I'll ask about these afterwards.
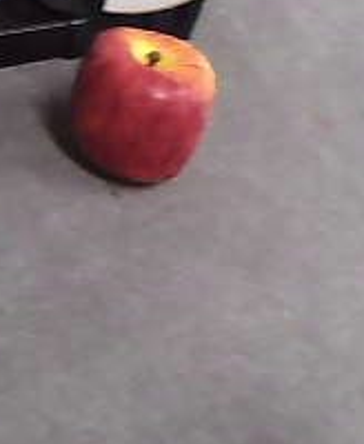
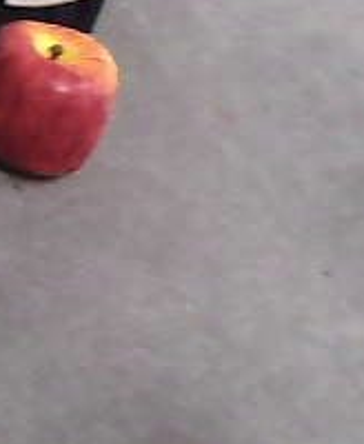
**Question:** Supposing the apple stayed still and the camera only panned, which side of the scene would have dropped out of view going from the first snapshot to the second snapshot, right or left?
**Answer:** Left.

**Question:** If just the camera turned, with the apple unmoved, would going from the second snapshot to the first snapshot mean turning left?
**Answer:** Yes.

